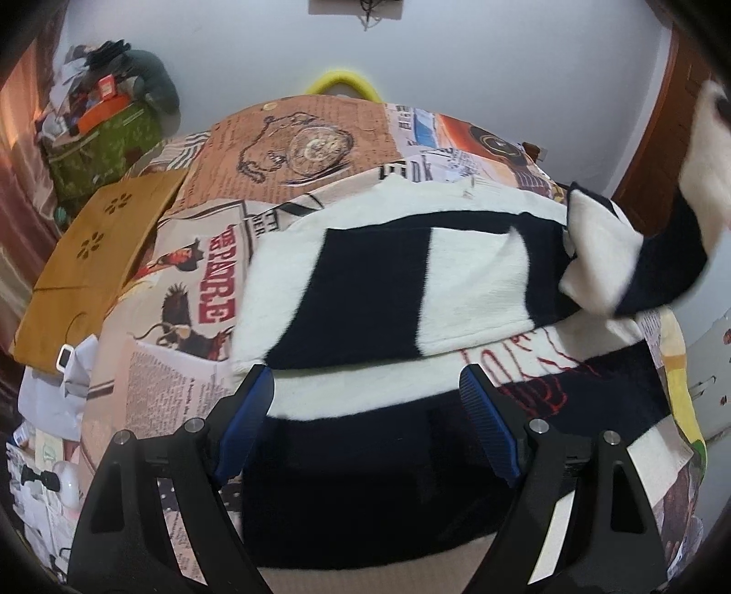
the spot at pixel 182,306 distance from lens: 231 mm
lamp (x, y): no lamp in view
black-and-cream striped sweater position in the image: 411,292
